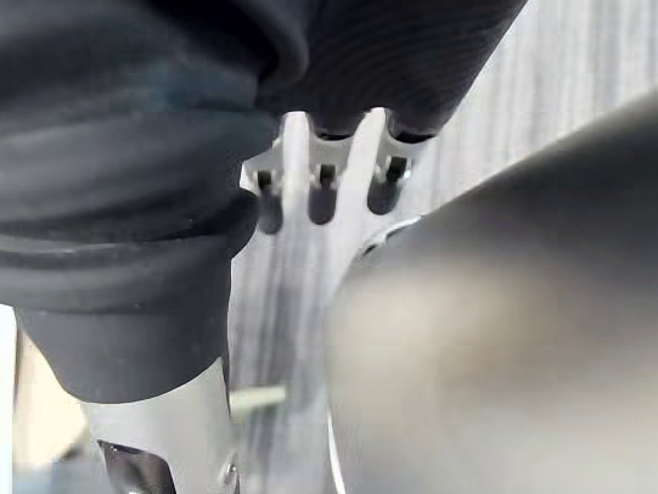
depth from camera for pixel (27, 441)
Give it in cm. Answer in JSON.
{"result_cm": 26.3}
depth from camera for pixel (527, 235)
Give it in cm. Answer in JSON.
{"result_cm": 6.3}
depth from camera for pixel (184, 410)
Give it in cm. Answer in JSON.
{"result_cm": 6.2}
depth from camera for pixel (112, 391)
Give it in cm. Answer in JSON.
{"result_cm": 5.8}
depth from camera for pixel (274, 473)
Give it in cm. Answer in JSON.
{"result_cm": 61.0}
depth from camera for pixel (597, 312)
Give it in cm. Answer in JSON.
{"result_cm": 6.2}
Is distance camera to pixel (592, 251) smaller than 4 cm? Answer in JSON.
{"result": false}
Tell me how far it is between pixel (592, 251) and pixel (112, 391). Give it in cm. Answer in JSON.
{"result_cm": 8.6}
